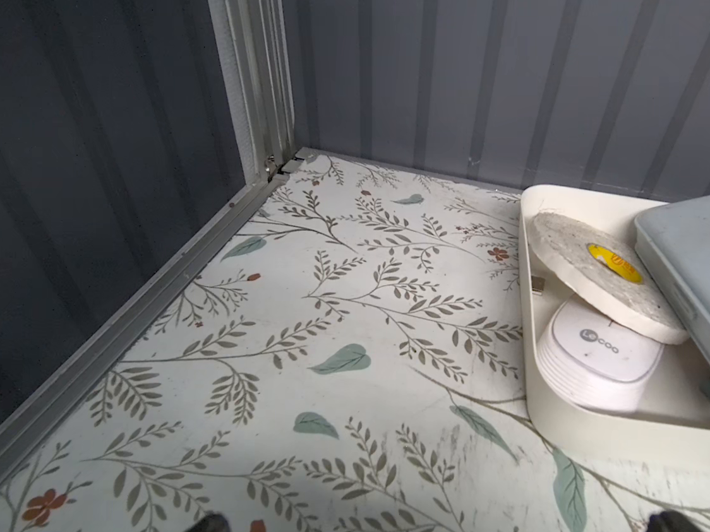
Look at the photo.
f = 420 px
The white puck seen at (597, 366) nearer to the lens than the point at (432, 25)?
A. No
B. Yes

B

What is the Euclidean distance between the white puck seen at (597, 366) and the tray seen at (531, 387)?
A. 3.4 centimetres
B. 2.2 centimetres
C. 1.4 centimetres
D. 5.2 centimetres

A

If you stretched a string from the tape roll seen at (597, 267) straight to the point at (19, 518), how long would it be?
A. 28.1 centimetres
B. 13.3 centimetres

A

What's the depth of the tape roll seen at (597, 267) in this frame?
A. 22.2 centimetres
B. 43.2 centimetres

A

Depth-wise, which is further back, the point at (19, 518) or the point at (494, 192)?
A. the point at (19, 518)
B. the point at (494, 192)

B

